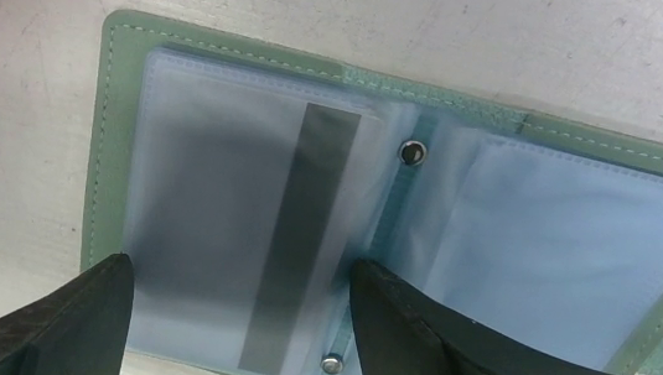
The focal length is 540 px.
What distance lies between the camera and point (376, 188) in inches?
5.61

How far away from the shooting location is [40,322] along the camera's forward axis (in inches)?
3.38

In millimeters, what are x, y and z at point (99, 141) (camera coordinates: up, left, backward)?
(13, 63, -139)

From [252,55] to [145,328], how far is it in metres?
0.088

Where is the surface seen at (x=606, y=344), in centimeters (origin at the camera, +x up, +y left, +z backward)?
(-4.4, -7.6, -16.2)

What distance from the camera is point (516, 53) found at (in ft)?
0.429

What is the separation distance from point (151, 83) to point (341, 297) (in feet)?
0.257

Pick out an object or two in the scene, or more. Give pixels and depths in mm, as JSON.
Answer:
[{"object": "card holder", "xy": [547, 238], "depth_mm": 149}]

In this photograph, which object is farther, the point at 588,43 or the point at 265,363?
the point at 265,363

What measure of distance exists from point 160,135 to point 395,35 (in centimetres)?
6.4

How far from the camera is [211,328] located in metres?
0.157

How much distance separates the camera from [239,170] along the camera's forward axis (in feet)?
0.459

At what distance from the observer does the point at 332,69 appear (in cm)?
13.2

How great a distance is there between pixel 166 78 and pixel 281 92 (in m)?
0.029

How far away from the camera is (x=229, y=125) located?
0.445ft

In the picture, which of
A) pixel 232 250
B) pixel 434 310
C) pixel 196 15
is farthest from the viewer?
pixel 232 250

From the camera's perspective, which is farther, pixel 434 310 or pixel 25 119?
pixel 25 119

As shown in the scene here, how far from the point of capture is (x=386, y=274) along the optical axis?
0.428 ft
